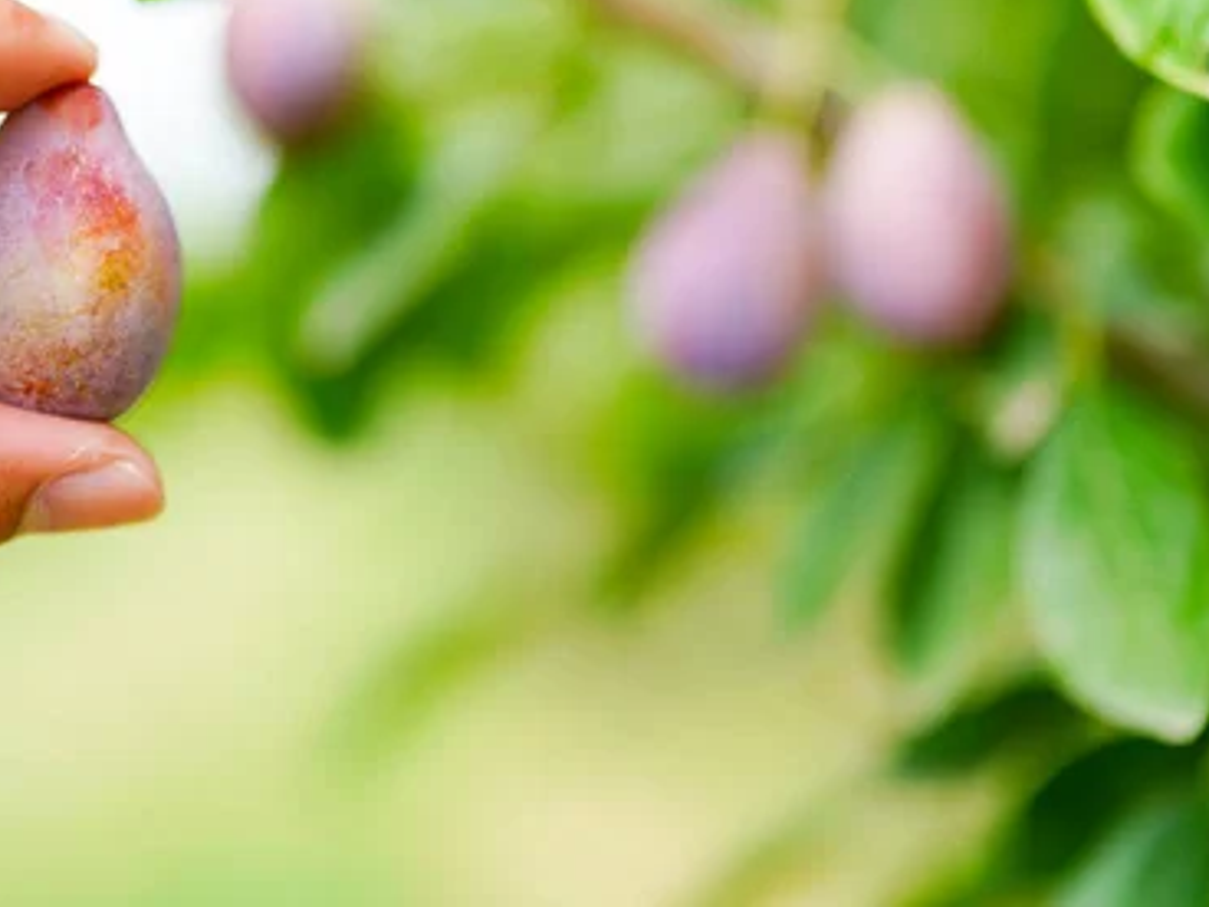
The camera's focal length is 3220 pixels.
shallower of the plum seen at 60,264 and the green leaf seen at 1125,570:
plum
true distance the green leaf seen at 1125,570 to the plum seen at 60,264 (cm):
17.9
